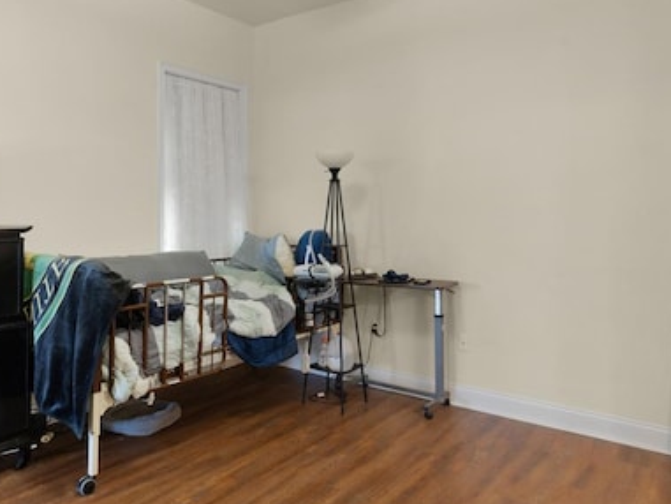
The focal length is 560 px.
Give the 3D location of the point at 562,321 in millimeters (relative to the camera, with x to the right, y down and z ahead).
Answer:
(1237, 379, 3359)

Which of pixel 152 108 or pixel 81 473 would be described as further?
pixel 152 108

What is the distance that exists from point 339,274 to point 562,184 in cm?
133

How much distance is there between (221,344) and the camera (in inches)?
116

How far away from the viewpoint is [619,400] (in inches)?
127

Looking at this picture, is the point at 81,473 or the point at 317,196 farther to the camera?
the point at 317,196

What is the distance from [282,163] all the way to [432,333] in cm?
167

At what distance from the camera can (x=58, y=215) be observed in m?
3.00

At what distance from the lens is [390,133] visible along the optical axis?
12.6 feet

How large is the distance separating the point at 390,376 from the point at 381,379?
7cm

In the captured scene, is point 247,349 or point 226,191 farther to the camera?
point 226,191

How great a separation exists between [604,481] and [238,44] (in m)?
3.62

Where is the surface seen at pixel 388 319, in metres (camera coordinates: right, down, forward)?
(0.34, 0.46, 3.95)

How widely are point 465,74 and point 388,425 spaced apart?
7.01 ft

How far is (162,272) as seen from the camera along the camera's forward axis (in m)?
3.32

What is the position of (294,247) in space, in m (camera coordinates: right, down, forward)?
(-0.29, -0.03, 3.88)

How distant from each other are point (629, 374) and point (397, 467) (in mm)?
1375

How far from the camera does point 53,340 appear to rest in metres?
2.30

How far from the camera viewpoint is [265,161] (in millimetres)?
4386

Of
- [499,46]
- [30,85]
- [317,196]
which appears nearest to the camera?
[30,85]

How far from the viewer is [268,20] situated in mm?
4287

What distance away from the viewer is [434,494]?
249 centimetres

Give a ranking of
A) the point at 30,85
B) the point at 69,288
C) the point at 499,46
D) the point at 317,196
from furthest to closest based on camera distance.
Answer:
the point at 317,196 > the point at 499,46 > the point at 30,85 > the point at 69,288
